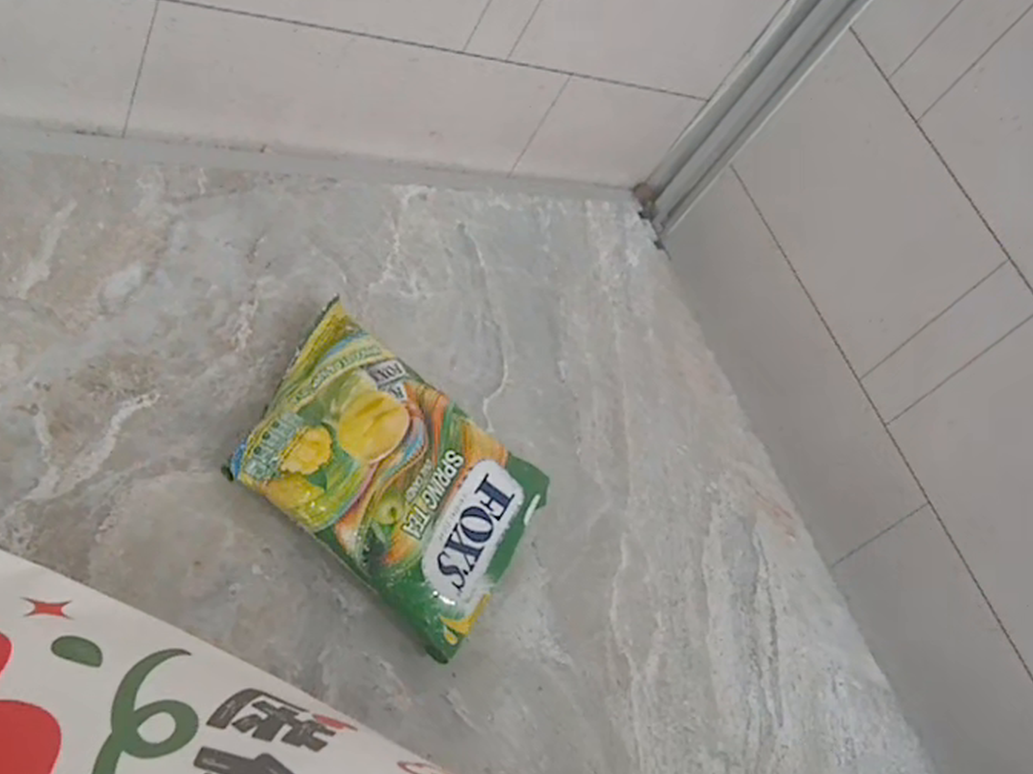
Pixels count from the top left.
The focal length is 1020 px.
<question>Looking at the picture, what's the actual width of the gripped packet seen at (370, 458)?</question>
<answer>15 cm.</answer>
